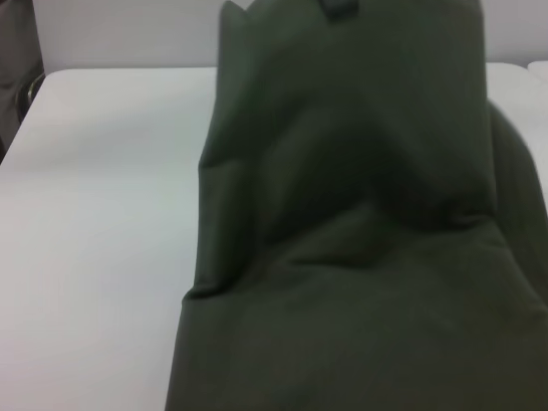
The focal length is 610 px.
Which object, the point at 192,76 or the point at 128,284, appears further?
the point at 192,76

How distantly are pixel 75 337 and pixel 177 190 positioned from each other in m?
0.175

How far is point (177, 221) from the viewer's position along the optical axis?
461 millimetres

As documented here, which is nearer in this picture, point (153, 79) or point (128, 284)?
point (128, 284)

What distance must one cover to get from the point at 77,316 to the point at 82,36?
1.547 feet

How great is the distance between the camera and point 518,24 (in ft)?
2.681

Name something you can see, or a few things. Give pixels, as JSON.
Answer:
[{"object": "shirt", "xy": [371, 255]}]

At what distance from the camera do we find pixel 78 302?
37.8 centimetres

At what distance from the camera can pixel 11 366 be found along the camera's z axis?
332 millimetres

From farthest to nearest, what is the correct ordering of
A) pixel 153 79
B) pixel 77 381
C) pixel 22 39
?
pixel 22 39, pixel 153 79, pixel 77 381

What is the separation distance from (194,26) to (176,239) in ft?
1.306

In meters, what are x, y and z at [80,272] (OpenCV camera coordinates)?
(-0.127, 0.044, 0.404)

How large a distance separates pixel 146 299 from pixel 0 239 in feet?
0.423

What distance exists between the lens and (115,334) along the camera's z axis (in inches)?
13.98

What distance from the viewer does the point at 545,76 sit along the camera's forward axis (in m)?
0.776

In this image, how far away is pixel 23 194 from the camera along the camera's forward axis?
48.9 centimetres

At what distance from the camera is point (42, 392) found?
12.50 inches

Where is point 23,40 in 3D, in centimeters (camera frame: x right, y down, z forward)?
(-51.3, -33.8, 125.4)
